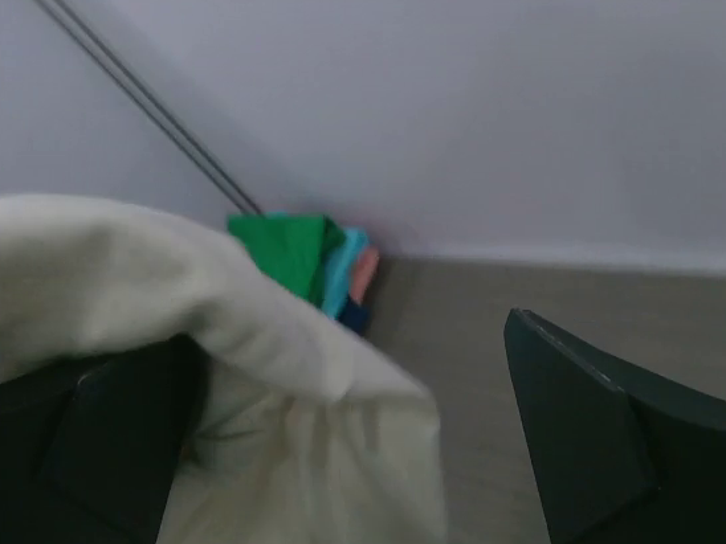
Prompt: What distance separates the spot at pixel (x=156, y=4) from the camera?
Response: 632 mm

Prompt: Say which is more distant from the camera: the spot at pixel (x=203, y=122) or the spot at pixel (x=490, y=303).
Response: The spot at pixel (x=203, y=122)

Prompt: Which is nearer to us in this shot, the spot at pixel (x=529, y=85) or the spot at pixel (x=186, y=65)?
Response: The spot at pixel (x=529, y=85)

